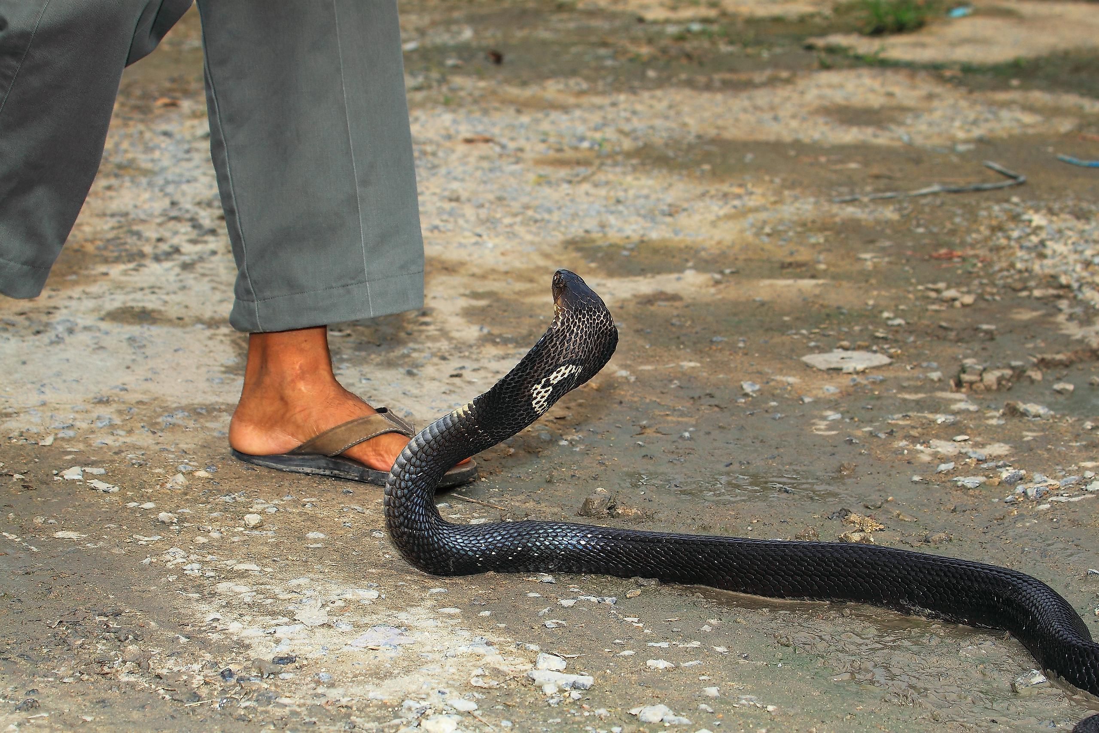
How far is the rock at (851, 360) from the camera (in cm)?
322.6
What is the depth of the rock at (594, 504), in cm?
279.4
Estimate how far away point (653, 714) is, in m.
2.390
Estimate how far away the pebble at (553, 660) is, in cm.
245.6
